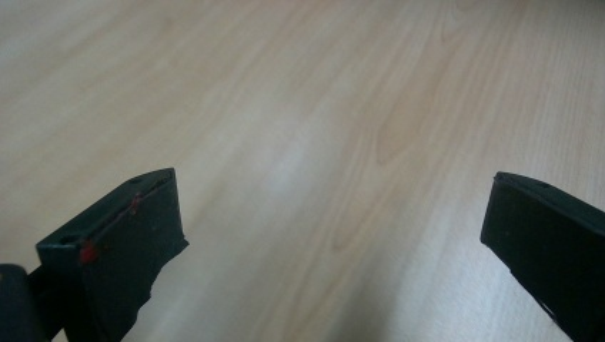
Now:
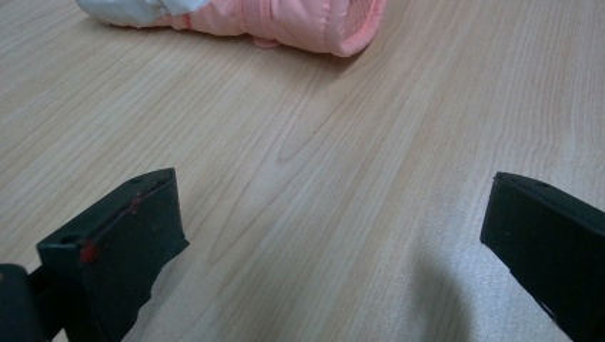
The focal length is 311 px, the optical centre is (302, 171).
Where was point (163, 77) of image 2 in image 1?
[220, 153]
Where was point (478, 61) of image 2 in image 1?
[503, 149]
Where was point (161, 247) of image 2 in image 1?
on the gripper
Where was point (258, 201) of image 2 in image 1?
[319, 287]
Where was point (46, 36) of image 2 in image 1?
[105, 101]
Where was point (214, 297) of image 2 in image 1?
out of view
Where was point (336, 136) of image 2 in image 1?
[381, 223]
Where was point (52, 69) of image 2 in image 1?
[116, 138]
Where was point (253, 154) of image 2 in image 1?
[310, 239]
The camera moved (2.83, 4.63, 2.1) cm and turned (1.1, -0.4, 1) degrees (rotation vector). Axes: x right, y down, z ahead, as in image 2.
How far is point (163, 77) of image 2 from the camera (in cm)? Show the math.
Match in image 1: (220, 153)
Lens distortion: small
With the camera's turn undone = (220, 153) rotated by (-1.1, 0.4, -1) degrees = (222, 160)
Disparity in y = 160 − 77 = 83 px
Pixels from centre = 160 − 171 = -11 px
Depth = (focal length × move down − pixels from centre × move ahead) ÷ disparity = (311 × 4.63 − (-11) × 2.1) ÷ 83 = (1439.93 − (-23.1)) ÷ 83 = 1463.03 ÷ 83 = 17.6 cm
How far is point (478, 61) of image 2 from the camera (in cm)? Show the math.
Match in image 1: (503, 149)
Lens distortion: small
With the camera's turn undone = (503, 149) rotated by (-1.1, 0.4, -1) degrees = (505, 151)
Disparity in y = 151 − 61 = 90 px
Pixels from centre = 151 − 171 = -20 px
Depth = (focal length × move down − pixels from centre × move ahead) ÷ disparity = (311 × 4.63 − (-20) × 2.1) ÷ 90 = (1439.93 − (-42)) ÷ 90 = 1481.93 ÷ 90 = 16.5 cm
